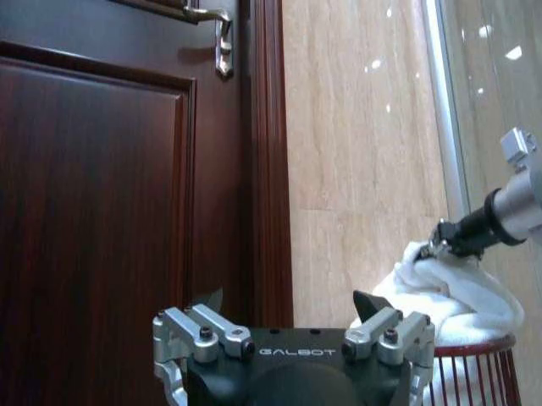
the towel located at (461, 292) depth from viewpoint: 18 inches
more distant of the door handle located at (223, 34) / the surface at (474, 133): the surface at (474, 133)
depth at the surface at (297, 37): 27 inches
